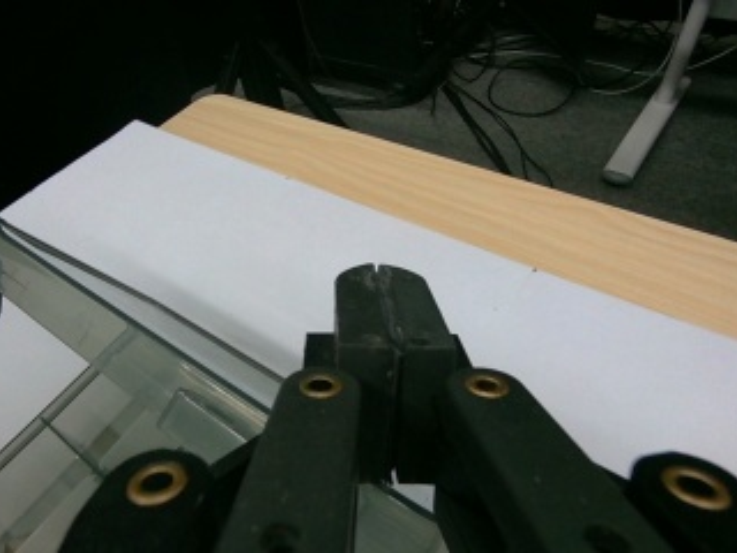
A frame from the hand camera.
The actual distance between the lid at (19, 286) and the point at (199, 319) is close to 17.1 centimeters.
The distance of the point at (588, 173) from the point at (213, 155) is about 113.3 centimeters.
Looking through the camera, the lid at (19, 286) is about 14.3 centimeters away.
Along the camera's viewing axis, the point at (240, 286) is 32.6 centimeters out.
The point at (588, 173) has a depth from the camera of 130.8 centimeters.
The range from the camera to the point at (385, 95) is 157.6 centimeters.
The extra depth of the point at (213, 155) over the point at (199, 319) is 11.3 centimeters.
